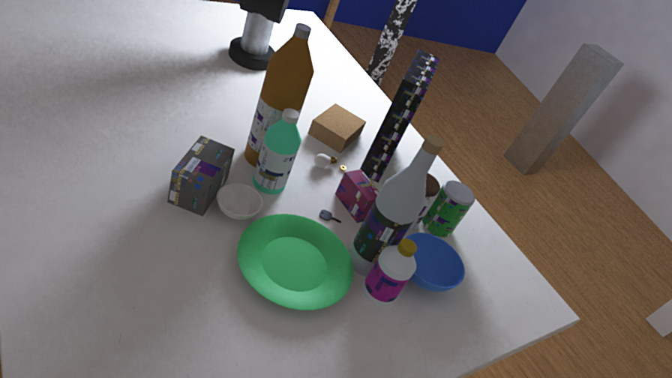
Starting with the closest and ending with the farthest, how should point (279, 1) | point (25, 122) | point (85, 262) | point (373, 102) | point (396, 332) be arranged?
point (85, 262) → point (396, 332) → point (25, 122) → point (279, 1) → point (373, 102)

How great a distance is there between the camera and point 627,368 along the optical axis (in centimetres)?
222.2

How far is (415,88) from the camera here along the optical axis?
971 millimetres

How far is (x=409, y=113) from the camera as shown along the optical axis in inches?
39.60

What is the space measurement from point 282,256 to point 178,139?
1.157ft

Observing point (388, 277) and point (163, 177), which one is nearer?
point (388, 277)

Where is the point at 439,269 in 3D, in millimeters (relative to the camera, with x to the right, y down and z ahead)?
(208, 162, 974)

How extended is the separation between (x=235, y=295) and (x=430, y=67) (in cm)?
63.6

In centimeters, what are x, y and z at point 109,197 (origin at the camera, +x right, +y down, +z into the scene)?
(-39.4, 1.5, 84.2)

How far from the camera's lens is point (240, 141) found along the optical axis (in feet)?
3.52

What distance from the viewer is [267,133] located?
913 millimetres

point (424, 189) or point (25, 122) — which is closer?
point (424, 189)

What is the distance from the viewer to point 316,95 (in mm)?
1323

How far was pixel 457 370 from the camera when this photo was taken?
821mm

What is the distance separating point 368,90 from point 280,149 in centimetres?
61.8

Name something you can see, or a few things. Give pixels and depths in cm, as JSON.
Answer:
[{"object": "bottle", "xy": [390, 273], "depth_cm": 80.9}, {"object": "key", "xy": [327, 216], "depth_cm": 98.4}, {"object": "bowl", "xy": [436, 263], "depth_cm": 98.1}, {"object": "plate", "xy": [295, 262], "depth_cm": 86.9}]

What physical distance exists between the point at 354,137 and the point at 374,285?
467 mm

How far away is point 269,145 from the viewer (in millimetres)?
910
